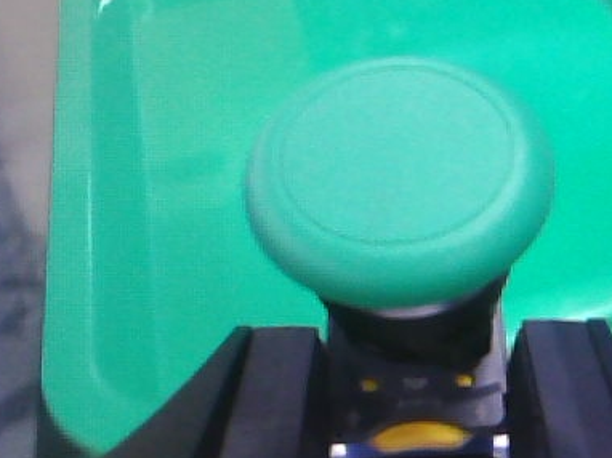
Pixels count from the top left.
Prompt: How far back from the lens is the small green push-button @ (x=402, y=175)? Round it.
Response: ~9 centimeters

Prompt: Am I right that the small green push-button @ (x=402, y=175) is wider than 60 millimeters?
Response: nope

